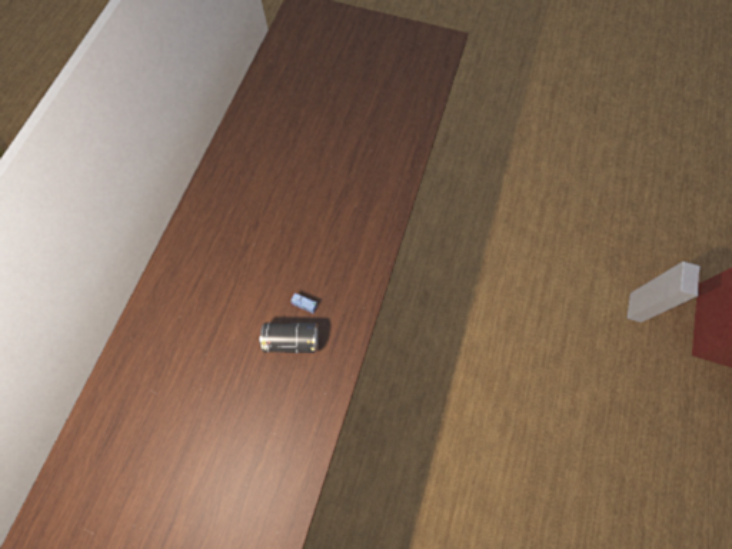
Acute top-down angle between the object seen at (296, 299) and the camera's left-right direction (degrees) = 24
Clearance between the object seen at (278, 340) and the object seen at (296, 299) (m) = 0.033
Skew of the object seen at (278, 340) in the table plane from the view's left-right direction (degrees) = 1
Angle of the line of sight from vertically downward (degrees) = 20
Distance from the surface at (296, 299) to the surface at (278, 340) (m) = 0.114
